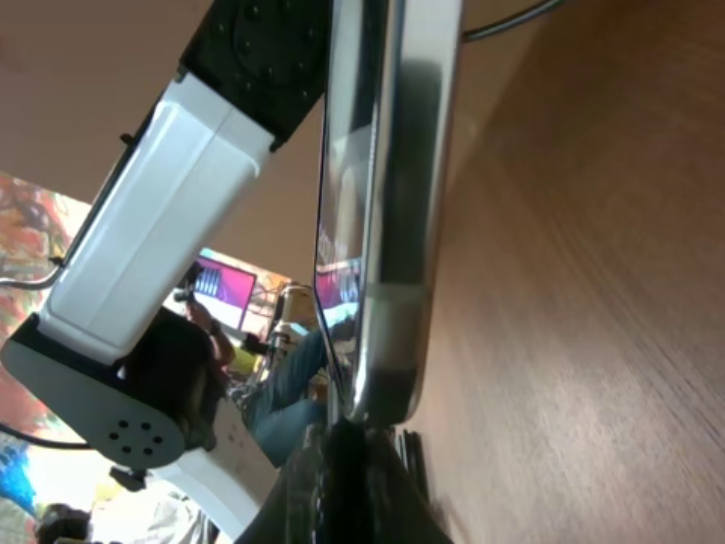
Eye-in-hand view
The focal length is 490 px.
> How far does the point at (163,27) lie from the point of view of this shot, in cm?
About 69.1 centimeters from the camera.
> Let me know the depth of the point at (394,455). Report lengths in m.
It's about 0.080 meters away.
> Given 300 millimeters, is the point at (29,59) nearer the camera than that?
No.
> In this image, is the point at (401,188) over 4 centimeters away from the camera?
Yes.
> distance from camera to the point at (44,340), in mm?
Somewhere near 282 millimeters.
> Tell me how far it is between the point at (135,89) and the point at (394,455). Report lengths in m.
0.802 meters
